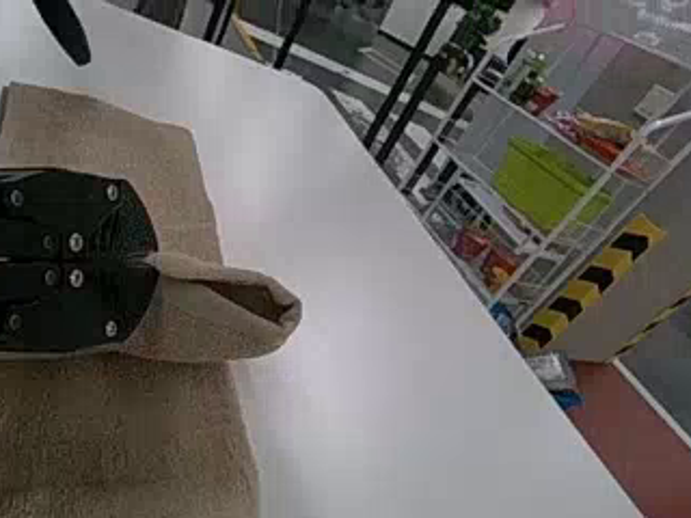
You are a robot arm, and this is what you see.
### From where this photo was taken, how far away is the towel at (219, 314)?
22.2 cm.

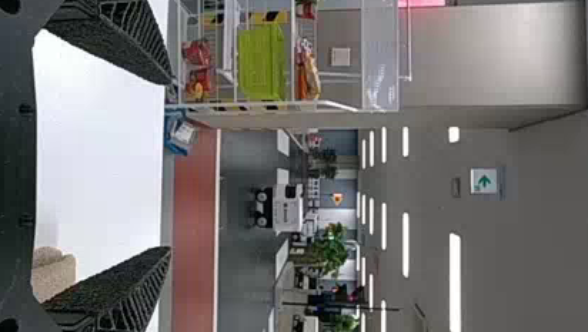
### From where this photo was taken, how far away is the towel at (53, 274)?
25.4 cm.

